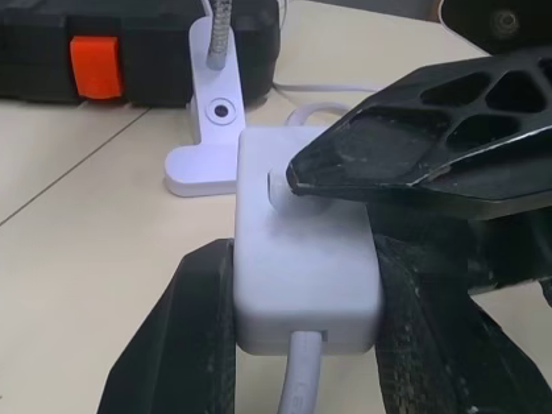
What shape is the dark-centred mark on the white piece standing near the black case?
round
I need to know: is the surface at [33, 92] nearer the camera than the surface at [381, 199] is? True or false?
False.
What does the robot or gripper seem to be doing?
gripping a white block with a cord
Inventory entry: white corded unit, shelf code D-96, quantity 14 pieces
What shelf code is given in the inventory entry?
D-96
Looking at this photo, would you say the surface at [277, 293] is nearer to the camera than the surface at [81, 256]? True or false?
True.
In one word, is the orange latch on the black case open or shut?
shut
